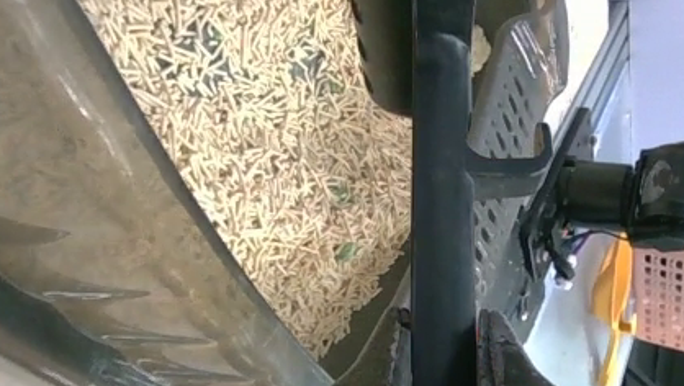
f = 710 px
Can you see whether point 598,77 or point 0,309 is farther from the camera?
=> point 598,77
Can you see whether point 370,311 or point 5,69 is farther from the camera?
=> point 370,311
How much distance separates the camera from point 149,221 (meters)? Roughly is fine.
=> 0.12 metres
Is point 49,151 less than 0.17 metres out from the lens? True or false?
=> true
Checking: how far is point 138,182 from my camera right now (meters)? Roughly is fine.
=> 0.11 metres
